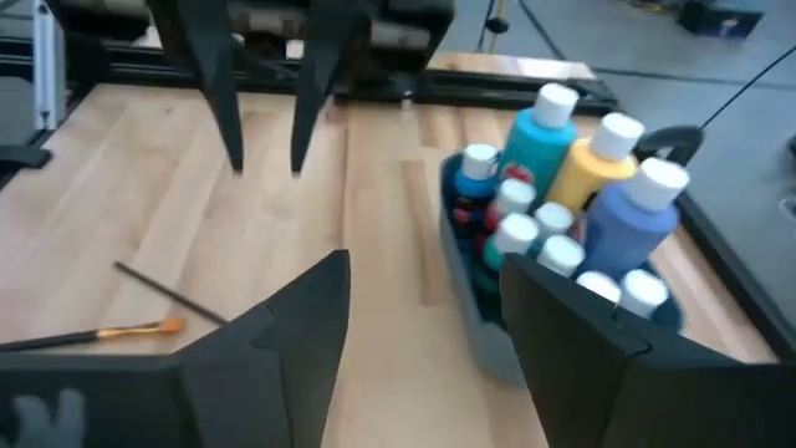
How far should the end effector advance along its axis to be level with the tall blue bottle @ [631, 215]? 14 cm.
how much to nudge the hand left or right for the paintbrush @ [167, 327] 19 cm to the left.
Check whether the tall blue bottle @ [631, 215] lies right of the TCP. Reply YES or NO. YES.
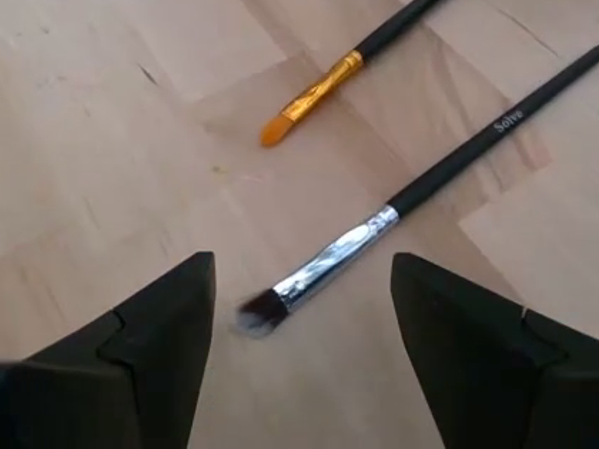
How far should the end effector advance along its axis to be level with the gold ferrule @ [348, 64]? 6 cm.
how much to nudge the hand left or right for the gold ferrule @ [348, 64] 2 cm to the right.
